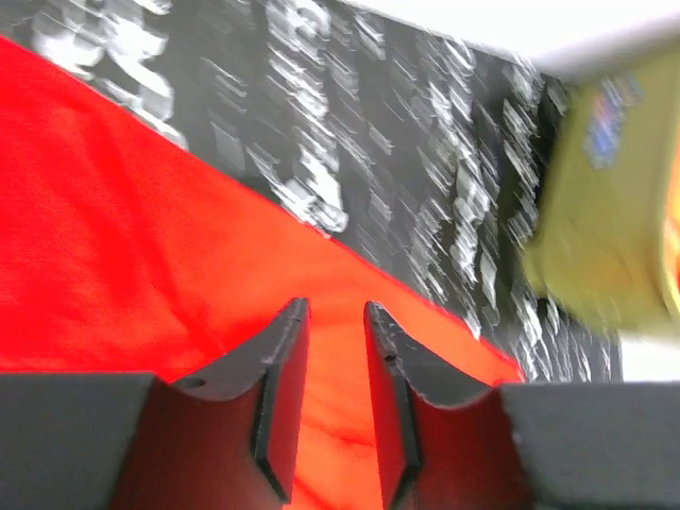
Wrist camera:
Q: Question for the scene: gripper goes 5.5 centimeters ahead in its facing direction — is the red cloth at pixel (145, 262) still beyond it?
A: Yep
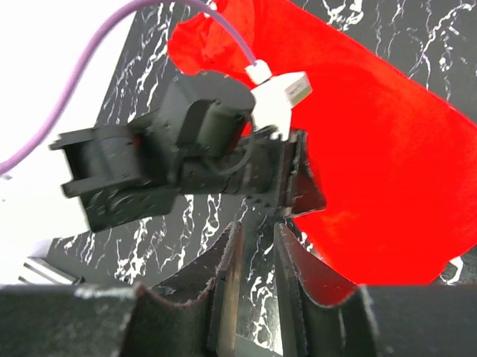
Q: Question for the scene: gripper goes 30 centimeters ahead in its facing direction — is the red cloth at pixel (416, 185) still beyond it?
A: Nope
